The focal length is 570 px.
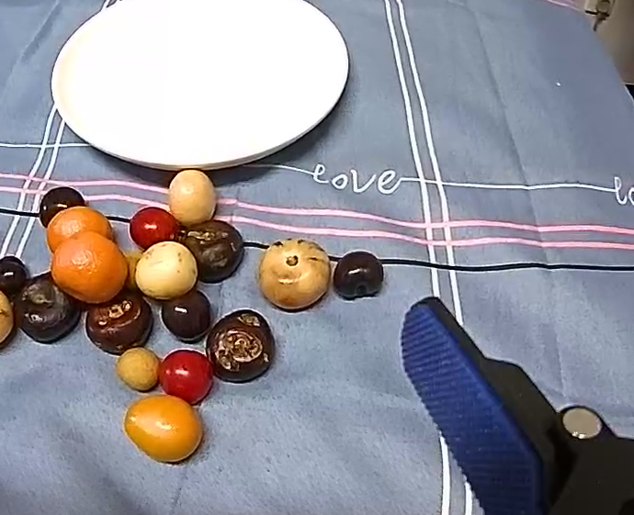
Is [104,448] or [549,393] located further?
[549,393]

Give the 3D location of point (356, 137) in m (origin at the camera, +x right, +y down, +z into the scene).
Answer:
(0.034, -0.095, 0.449)

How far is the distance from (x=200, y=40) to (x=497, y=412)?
1.620 ft

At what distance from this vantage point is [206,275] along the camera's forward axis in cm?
36.5

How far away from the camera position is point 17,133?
1.416 feet

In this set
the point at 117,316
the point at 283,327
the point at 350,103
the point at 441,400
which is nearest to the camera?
the point at 441,400

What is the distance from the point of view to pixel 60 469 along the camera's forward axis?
11.31 inches

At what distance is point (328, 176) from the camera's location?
1.407 feet

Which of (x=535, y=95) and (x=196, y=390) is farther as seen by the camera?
(x=535, y=95)

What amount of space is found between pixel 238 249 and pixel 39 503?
8.07 inches

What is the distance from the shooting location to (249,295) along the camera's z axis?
0.37m

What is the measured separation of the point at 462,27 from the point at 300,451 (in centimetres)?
42.3

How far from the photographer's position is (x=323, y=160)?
0.44 m

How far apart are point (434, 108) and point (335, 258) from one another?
17.2 centimetres

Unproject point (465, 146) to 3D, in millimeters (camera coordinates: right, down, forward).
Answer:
(123, -84, 443)

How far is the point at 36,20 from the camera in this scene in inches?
20.32

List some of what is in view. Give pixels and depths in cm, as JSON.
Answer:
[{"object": "orange-yellow fruit", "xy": [165, 429], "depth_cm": 28.7}, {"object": "empty white plate", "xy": [87, 86], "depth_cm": 44.9}, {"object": "blue plaid tablecloth", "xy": [500, 95], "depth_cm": 47.4}]

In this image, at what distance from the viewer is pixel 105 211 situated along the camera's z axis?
1.299ft
